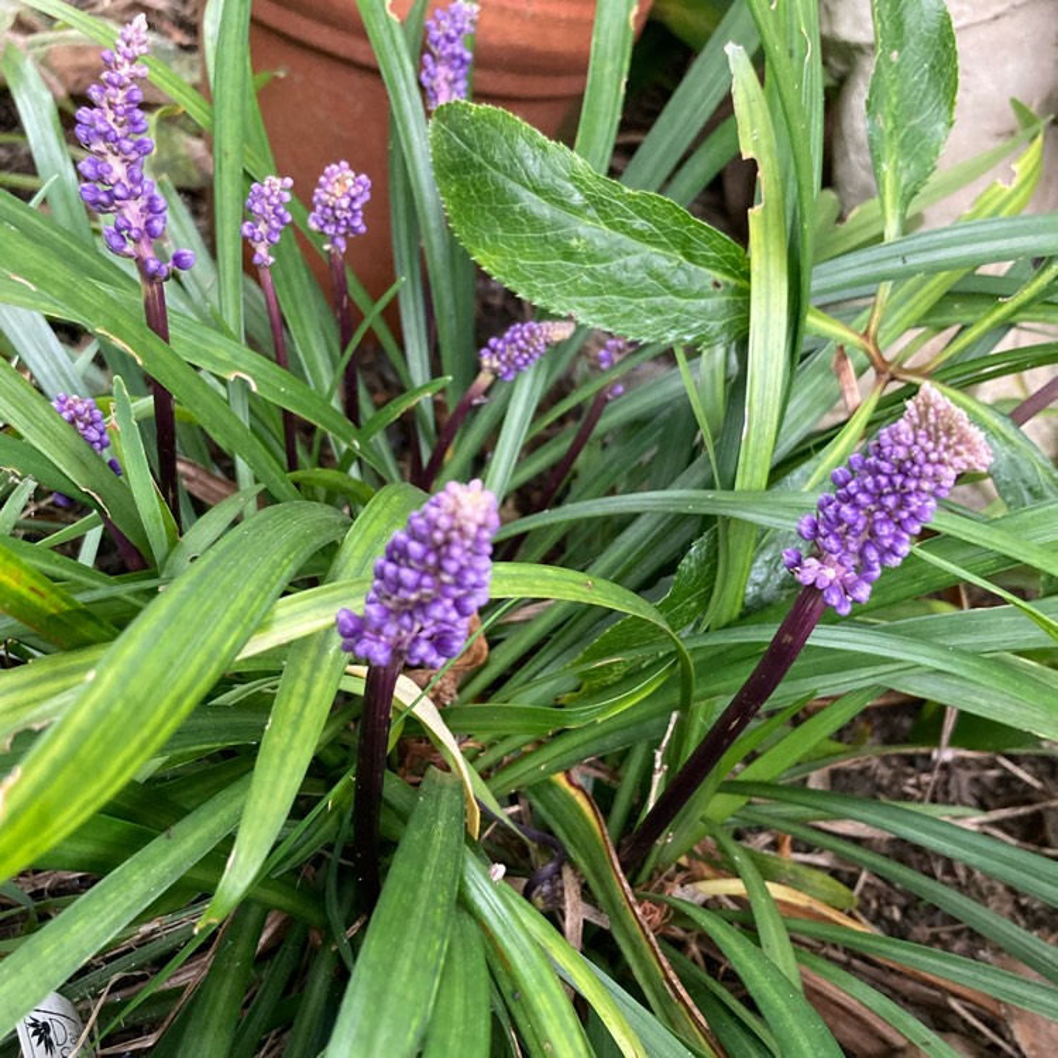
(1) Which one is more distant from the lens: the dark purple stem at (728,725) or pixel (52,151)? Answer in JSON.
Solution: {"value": "pixel (52,151)"}
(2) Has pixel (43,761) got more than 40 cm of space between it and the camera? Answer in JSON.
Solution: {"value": false}
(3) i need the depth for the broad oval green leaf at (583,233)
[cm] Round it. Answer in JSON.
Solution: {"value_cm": 41}
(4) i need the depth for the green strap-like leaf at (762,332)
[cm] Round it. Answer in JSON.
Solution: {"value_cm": 41}
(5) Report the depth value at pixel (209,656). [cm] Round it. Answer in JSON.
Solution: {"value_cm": 30}
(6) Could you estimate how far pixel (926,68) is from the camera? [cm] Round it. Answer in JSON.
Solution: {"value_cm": 43}
